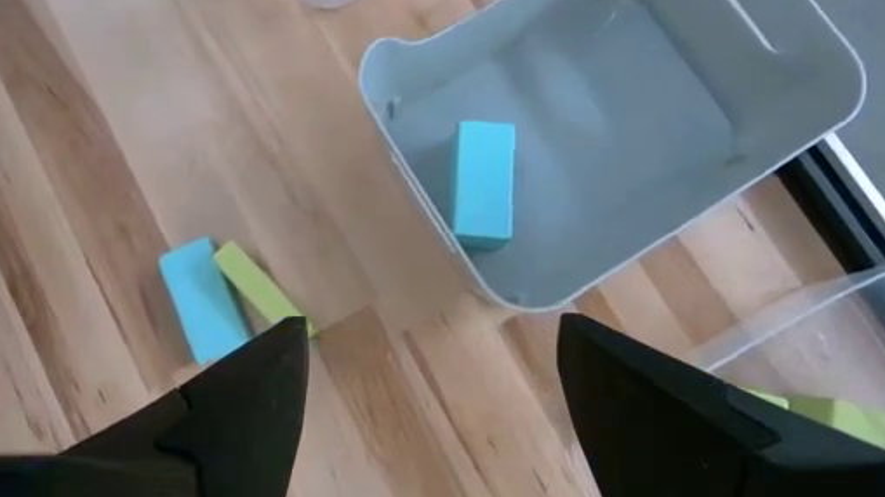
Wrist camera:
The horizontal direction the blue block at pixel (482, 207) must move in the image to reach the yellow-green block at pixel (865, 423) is right.
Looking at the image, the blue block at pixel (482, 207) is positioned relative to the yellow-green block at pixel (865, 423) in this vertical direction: up.
